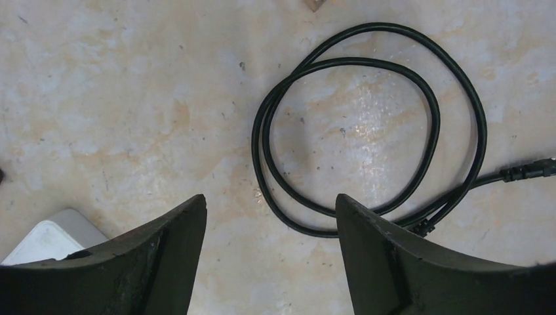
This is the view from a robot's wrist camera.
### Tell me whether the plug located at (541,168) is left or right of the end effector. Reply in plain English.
That's right.

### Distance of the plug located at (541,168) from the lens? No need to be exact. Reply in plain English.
That's 196 millimetres.

